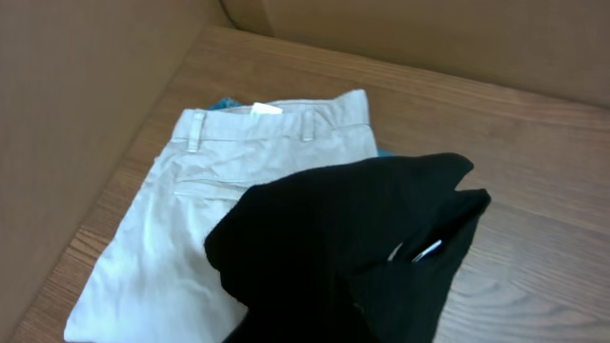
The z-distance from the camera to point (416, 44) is 42 cm.
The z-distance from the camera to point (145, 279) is 27 cm.
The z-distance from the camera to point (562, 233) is 34 cm.
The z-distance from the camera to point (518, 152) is 38 cm.
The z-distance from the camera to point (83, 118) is 39 cm.
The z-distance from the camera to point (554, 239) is 34 cm.
